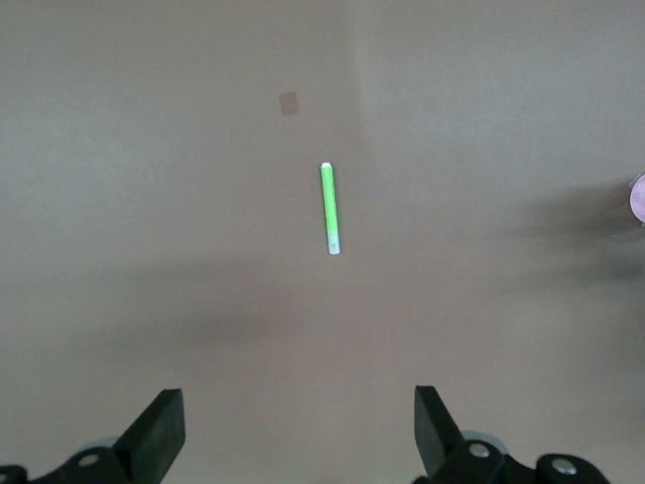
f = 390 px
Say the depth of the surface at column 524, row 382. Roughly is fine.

62 centimetres

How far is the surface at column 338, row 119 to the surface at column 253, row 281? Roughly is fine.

27 centimetres

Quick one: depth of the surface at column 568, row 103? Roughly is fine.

54 centimetres

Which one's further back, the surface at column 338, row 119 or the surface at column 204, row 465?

the surface at column 204, row 465

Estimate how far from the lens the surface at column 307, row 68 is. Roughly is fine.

54 centimetres

